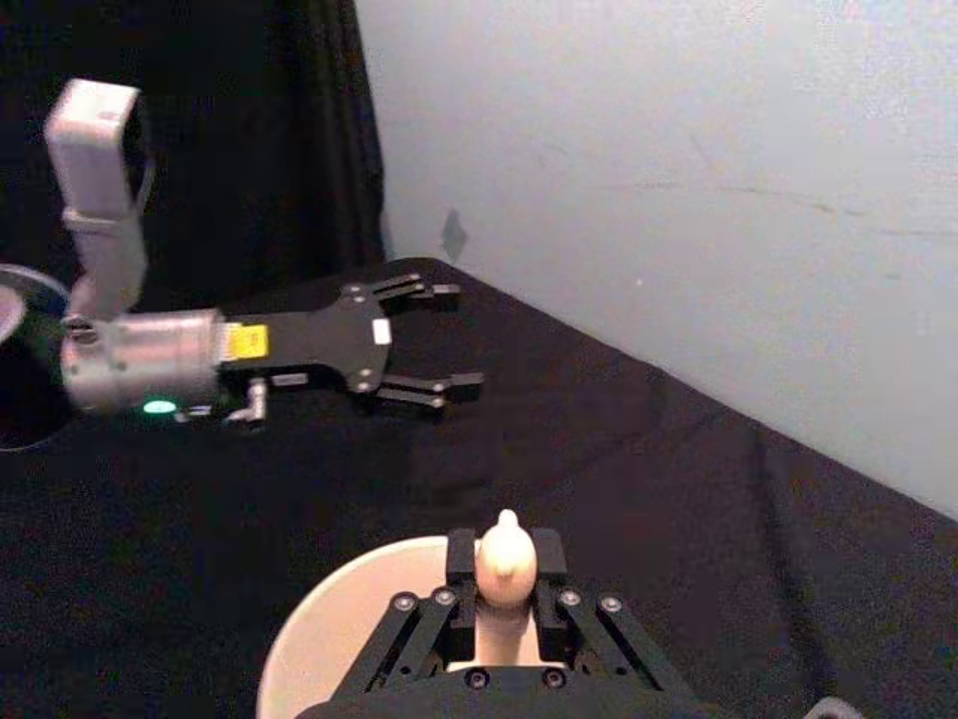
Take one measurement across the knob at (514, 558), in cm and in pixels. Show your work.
Real size ~ 1.4 cm
Edge pixels: (476, 558), (536, 558)
Size in the image = 536 - 476 = 60 px
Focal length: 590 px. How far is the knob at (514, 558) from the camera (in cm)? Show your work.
Distance from the camera = focal length * real size / size in the image = 590 * 1.4 / 60 = 13.8 cm
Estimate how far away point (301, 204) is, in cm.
95.3
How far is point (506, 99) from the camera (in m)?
0.626
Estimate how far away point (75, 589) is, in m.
0.358
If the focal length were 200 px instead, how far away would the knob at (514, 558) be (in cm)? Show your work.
Distance from the camera = focal length * real size / size in the image = 200 * 1.4 / 60 = 4.7 cm
